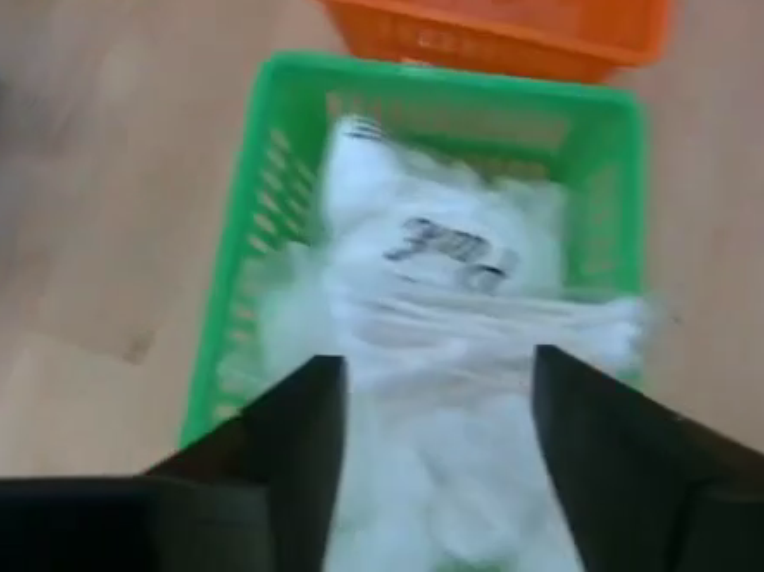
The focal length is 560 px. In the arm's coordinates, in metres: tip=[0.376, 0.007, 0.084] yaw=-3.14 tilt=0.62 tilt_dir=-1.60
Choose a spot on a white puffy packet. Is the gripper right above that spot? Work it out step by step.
White puffy packet: pixel (452, 297)
Where the gripper would land: (424, 378)
Gap right in the picture: about 0.008 m
Gap up in the picture: about 0.020 m
Picture right, in the arm's axes = (cos(yaw), sin(yaw)) = (cos(-3.14), sin(-3.14)) = (-1.000, -0.002)
Picture up, in the arm's axes = (-sin(yaw), cos(yaw)) = (0.002, -1.000)
Move = gap right * picture right + gap up * picture up = 0.008 * (-1.000, -0.002) + 0.020 * (0.002, -1.000) = (-0.008, -0.020) m
Goal = tip + move = (0.376, 0.007) + (-0.008, -0.020) = (0.368, -0.013) m
Distance to move = sqrt((-0.008)^2 + (-0.020)^2) = 0.022 m
Lined up (within 0.02 m)? 0.022 >= 0.02, so no
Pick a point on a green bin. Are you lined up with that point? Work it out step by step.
Green bin: pixel (244, 247)
Where the gripper would land: (424, 378)
Gap right in the picture: about -0.050 m
Gap up in the picture: about 0.038 m
Picture right, in the arm's axes = (cos(yaw), sin(yaw)) = (cos(-3.14), sin(-3.14)) = (-1.000, -0.002)
Picture up, in the arm's axes = (-sin(yaw), cos(yaw)) = (0.002, -1.000)
Move = gap right * picture right + gap up * picture up = -0.050 * (-1.000, -0.002) + 0.038 * (0.002, -1.000) = (0.050, -0.038) m
Goal = tip + move = (0.376, 0.007) + (0.050, -0.038) = (0.426, -0.031) m
Distance to move = sqrt(0.050^2 + (-0.038)^2) = 0.063 m
Lined up (within 0.02 m)? 0.063 >= 0.02, so no
